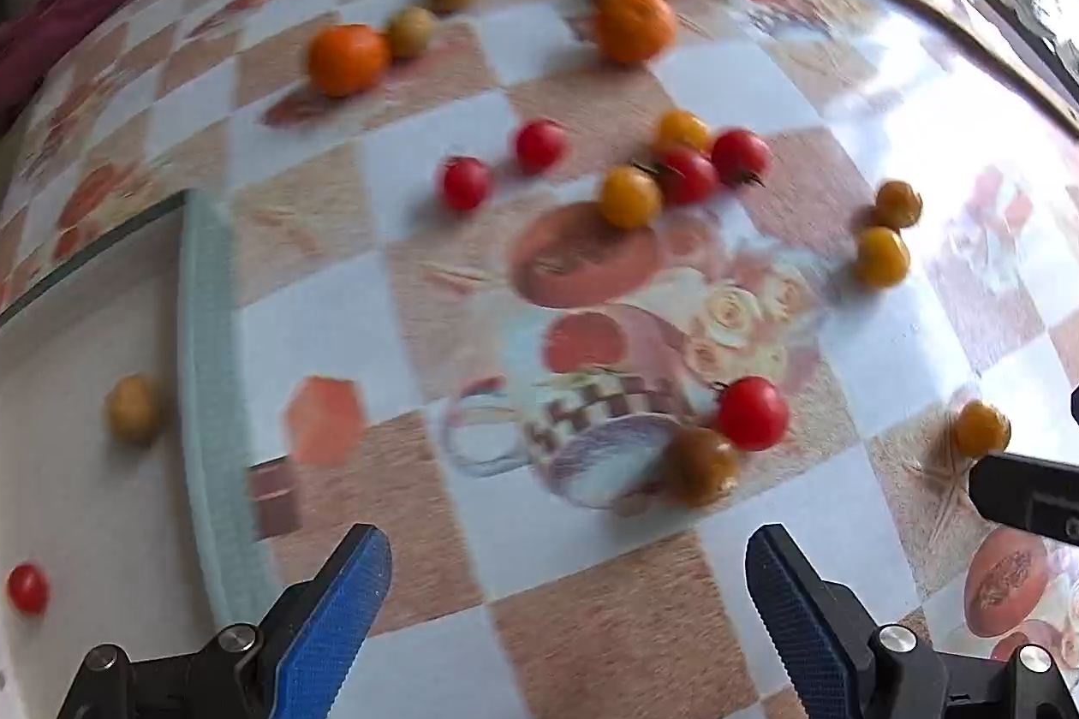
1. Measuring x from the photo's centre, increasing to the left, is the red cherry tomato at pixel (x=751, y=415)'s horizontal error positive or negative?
negative
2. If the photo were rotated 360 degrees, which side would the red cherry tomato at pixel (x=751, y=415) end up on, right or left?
right
